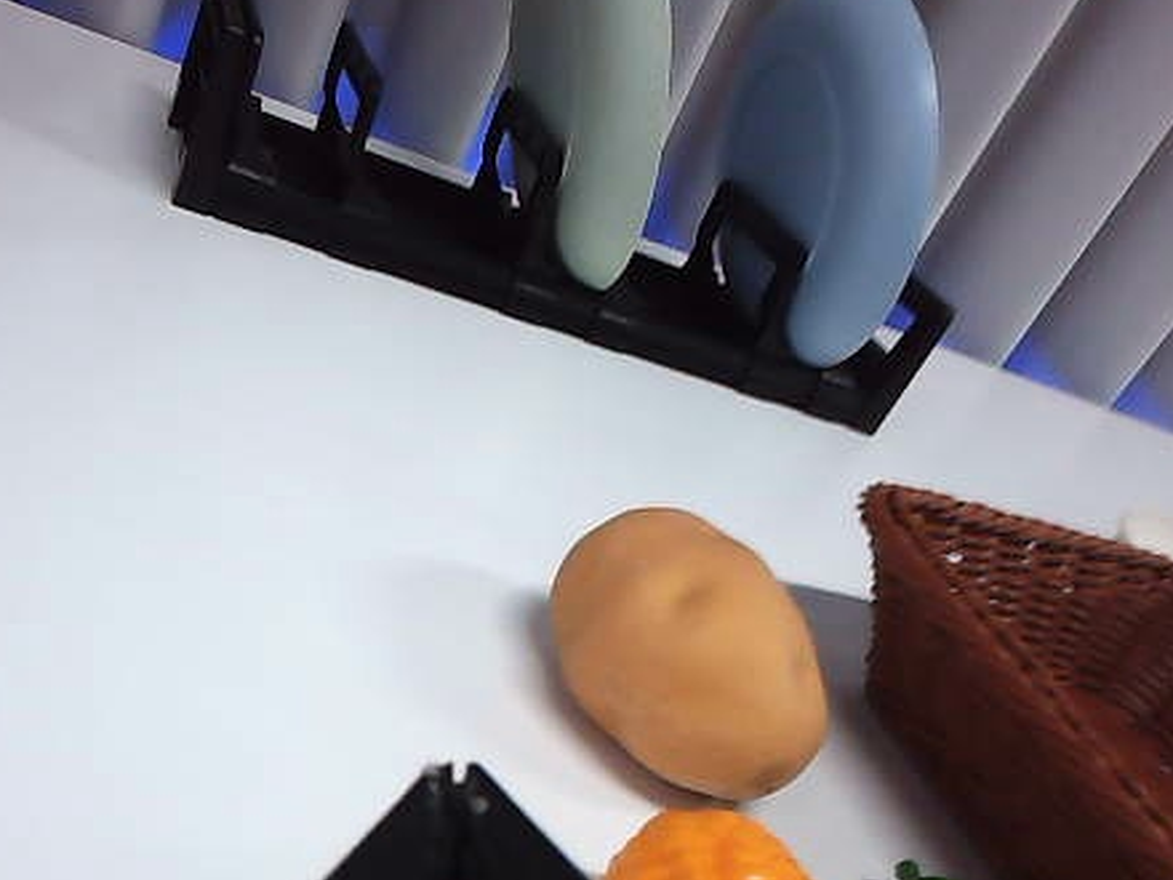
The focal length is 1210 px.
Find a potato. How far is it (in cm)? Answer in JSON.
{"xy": [686, 646], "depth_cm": 30.3}
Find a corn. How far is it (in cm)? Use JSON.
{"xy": [705, 878], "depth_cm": 23.8}
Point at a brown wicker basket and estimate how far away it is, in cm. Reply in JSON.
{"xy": [1089, 753], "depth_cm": 31.5}
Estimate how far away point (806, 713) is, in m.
0.30
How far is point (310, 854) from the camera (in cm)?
26.7
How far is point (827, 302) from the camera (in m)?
0.62
